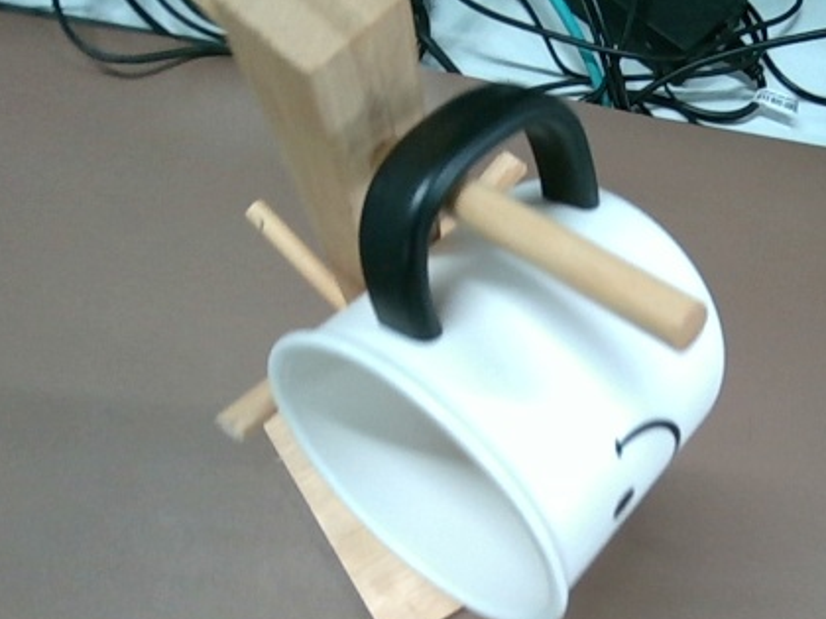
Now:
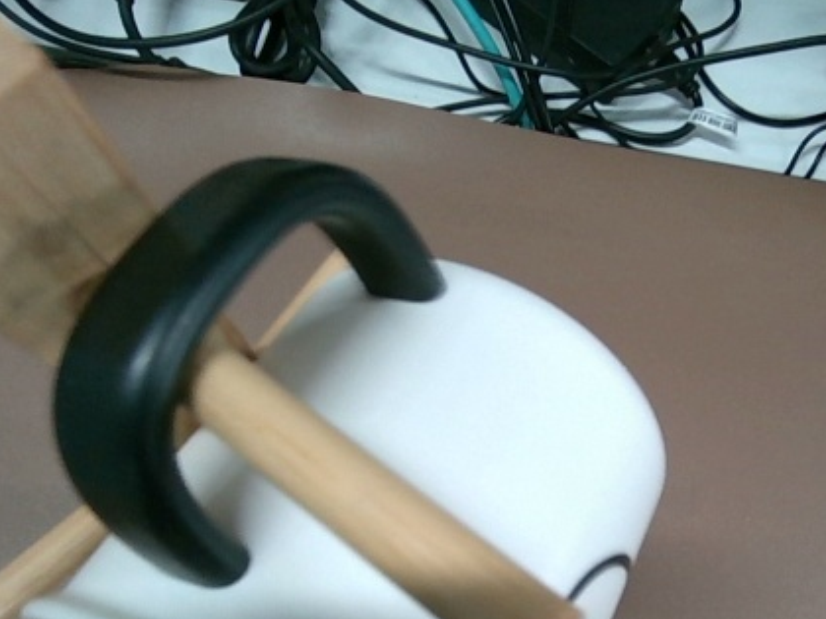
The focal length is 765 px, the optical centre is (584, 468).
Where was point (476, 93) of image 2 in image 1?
[562, 76]
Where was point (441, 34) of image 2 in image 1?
[531, 21]
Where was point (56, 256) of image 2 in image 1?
[376, 120]
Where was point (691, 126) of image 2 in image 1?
[755, 105]
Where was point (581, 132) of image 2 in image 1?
[654, 111]
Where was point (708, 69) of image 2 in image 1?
[772, 53]
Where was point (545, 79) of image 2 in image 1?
[625, 62]
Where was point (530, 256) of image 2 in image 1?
hidden
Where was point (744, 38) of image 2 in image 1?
[805, 24]
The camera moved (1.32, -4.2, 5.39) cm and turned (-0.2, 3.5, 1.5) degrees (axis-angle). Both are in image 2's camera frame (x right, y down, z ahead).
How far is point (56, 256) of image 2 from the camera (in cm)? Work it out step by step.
Match in image 1: (376, 120)
Lens distortion: small
With the camera's turn undone = (376, 120) rotated by (0.2, -3.5, -1.5) degrees = (315, 116)
Shift in x = 315 - 56 = 259 px
Pixels from centre = 315 - 584 = -269 px
Depth = (focal length × move right - pixels from centre × move ahead) / shift = (765 × 1.32 - (-269) × 5.39) / 259 = (1009.8 - (-1449.91)) / 259 = 2459.71 / 259 = 9.5 cm
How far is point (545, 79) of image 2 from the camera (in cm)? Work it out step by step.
Match in image 1: (625, 62)
Lens distortion: small
With the camera's turn undone = (625, 62) rotated by (0.2, -3.5, -1.5) degrees = (568, 59)
Shift in x = 568 - 545 = 23 px
Pixels from centre = 568 - 584 = -16 px
Depth = (focal length × move right - pixels from centre × move ahead) / shift = (765 × 1.32 - (-16) × 5.39) / 23 = (1009.8 - (-86.24)) / 23 = 1096.04 / 23 = 47.7 cm
